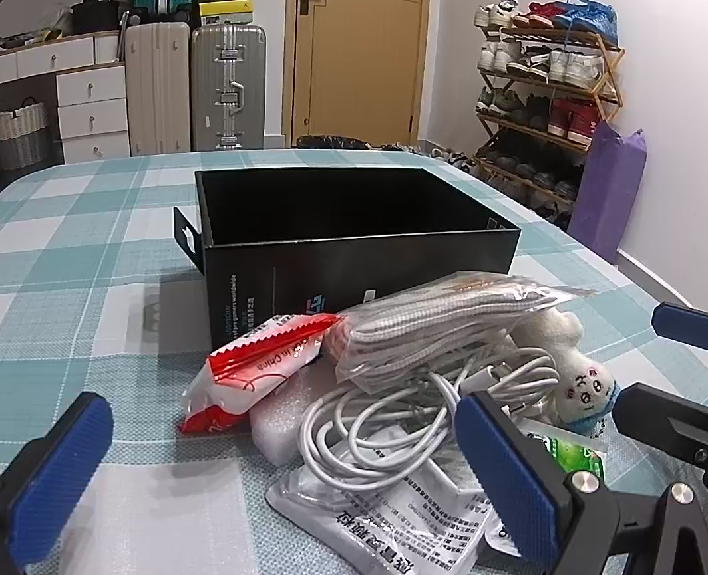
| closer: the spot at (x=536, y=444) or the spot at (x=249, y=252) | spot at (x=536, y=444) |
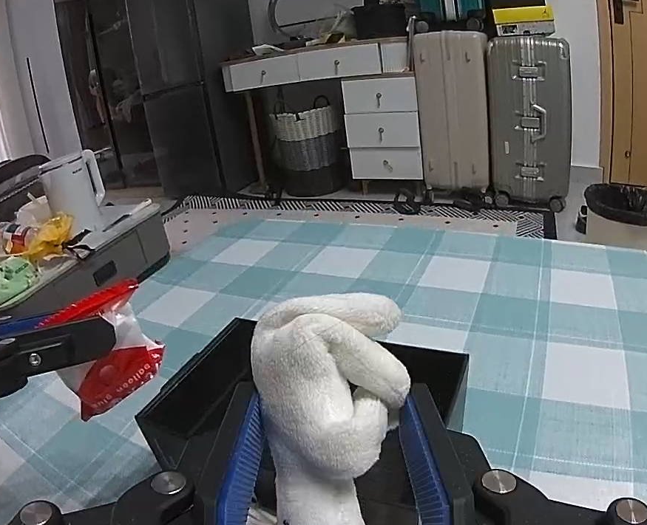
| closer: the spot at (x=548, y=106) or the spot at (x=35, y=128) | spot at (x=548, y=106) |
